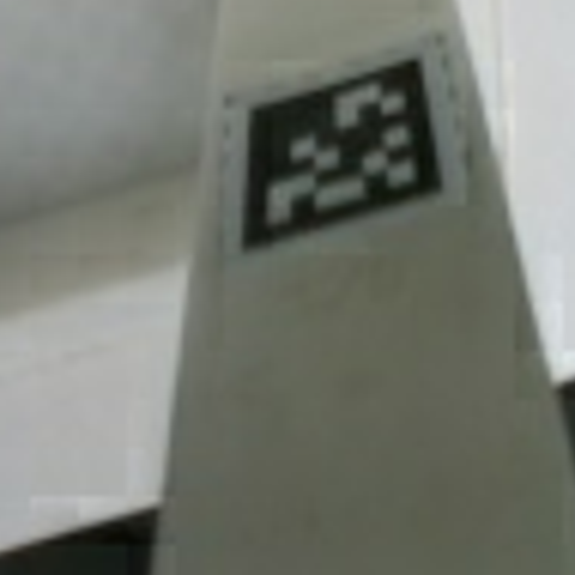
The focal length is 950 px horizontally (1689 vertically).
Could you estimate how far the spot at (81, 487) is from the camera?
Estimated at 181 mm.
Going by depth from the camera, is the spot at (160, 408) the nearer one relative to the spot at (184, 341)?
nope
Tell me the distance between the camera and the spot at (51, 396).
I'd estimate 177 mm.
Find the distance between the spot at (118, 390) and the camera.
Estimated at 176 mm.
